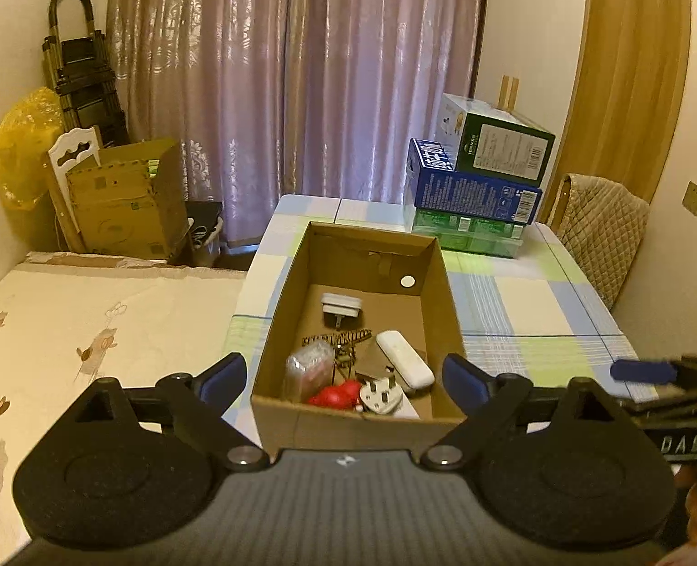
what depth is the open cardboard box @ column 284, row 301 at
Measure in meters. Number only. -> 0.419
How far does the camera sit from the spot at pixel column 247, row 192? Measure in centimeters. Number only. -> 175.4
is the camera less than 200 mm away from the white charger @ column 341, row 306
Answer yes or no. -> no
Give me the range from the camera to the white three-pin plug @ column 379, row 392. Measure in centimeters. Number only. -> 41.3
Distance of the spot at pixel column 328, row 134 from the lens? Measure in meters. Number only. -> 1.542
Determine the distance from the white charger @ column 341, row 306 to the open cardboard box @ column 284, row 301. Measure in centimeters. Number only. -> 11.5
